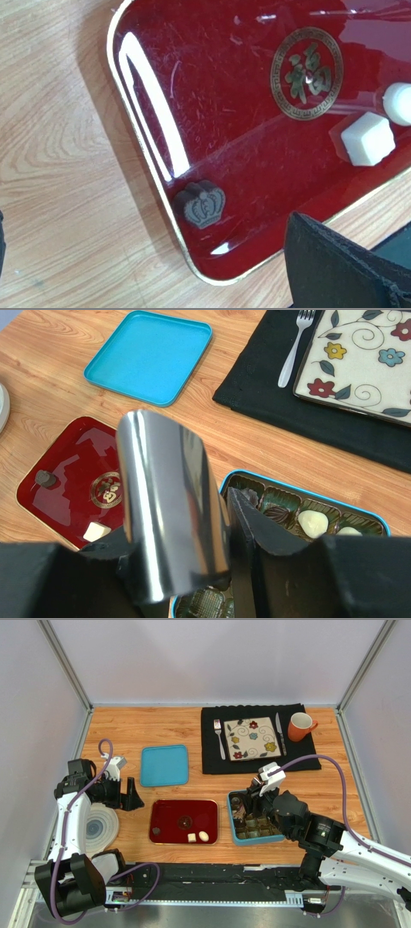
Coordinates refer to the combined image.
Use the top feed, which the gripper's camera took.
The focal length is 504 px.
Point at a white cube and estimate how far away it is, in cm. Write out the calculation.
Position in the image: (366, 137)
Edge pixels: (345, 148), (391, 130)
Size in pixels = √((391 - 345)² + (148 - 130)²) = 49 px
Actual size ≈ 3.0 cm
Depth = focal length · actual size / size in pixels = 504 · 3.0 / 49 = 30.9 cm
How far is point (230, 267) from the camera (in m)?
0.292
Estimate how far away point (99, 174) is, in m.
0.262
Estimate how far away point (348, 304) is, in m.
0.102
